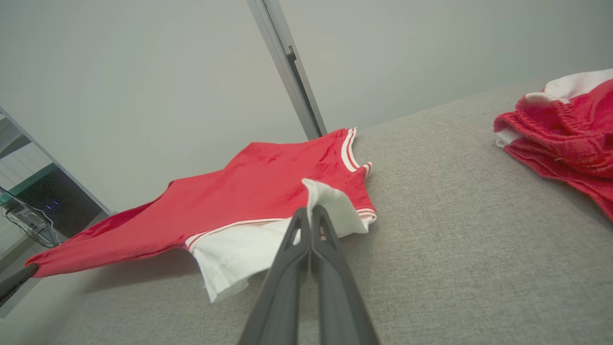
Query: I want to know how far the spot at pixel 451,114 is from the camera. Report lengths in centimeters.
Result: approx. 31.8 cm
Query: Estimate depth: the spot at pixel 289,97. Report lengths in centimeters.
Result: approx. 70.2 cm
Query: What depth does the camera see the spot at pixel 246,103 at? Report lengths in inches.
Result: approx. 28.5 in
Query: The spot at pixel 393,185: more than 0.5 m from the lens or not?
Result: no
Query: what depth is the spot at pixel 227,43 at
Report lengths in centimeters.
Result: approx. 63.4 cm
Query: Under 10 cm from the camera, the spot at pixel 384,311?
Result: no
